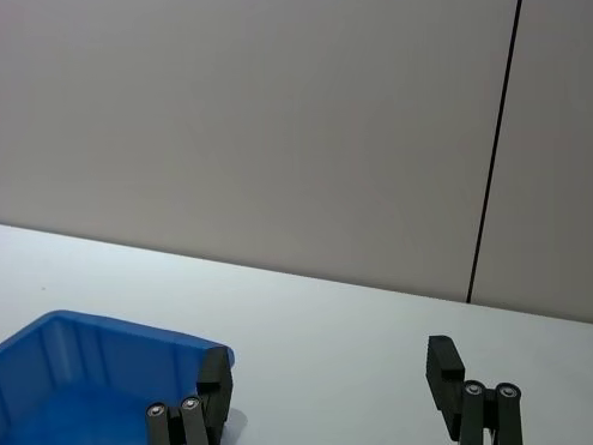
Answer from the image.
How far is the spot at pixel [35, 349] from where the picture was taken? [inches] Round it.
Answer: 15 in.
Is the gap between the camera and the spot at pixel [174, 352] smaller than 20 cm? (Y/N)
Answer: N
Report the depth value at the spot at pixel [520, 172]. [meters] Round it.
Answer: Estimated at 0.50 m.
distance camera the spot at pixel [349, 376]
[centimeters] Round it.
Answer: Roughly 44 cm.
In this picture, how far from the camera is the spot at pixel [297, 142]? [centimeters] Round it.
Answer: I'd estimate 57 cm.
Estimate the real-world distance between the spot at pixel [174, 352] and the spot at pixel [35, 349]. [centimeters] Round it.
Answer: Somewhere around 12 cm.
